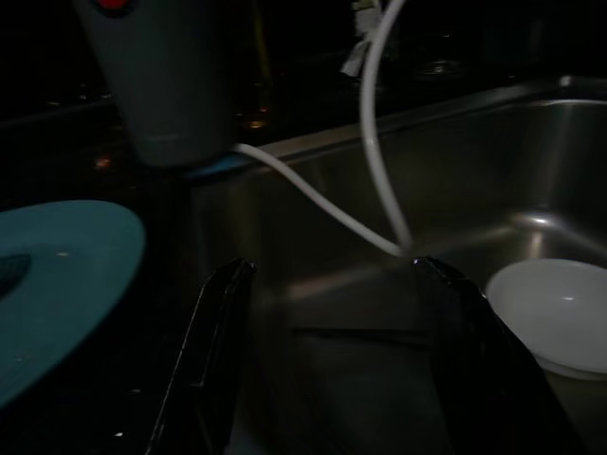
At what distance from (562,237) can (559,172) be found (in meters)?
0.088

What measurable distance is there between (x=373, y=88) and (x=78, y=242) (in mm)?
260

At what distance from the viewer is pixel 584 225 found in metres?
0.502

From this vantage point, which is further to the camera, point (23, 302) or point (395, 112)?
point (395, 112)

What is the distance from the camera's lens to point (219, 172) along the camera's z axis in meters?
0.409

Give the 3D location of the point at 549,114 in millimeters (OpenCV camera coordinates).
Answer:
(311, -145, 488)

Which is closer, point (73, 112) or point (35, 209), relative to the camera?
point (35, 209)

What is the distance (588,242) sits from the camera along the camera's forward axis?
0.496 metres

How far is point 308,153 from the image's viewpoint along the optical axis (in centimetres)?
43.5

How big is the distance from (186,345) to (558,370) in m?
0.438

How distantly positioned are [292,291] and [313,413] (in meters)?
0.151

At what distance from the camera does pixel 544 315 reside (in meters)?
0.429

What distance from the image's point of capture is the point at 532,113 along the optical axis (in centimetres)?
48.8

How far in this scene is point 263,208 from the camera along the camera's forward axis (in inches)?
16.99

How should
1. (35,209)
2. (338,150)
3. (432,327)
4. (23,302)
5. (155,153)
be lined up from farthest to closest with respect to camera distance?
(338,150) > (155,153) > (35,209) > (23,302) > (432,327)

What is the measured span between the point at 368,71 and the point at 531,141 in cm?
29.5

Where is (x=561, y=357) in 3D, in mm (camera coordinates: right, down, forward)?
(262, 134, 393)

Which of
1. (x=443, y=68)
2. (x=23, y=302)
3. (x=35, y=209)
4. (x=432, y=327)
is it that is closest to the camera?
(x=432, y=327)

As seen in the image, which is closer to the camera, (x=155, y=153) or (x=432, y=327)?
(x=432, y=327)

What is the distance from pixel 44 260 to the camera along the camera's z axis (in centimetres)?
25.6

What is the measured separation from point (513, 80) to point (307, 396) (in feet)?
1.527

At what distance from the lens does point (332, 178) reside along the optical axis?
44.9cm

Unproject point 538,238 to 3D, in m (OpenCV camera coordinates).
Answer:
(0.318, 0.015, 0.524)
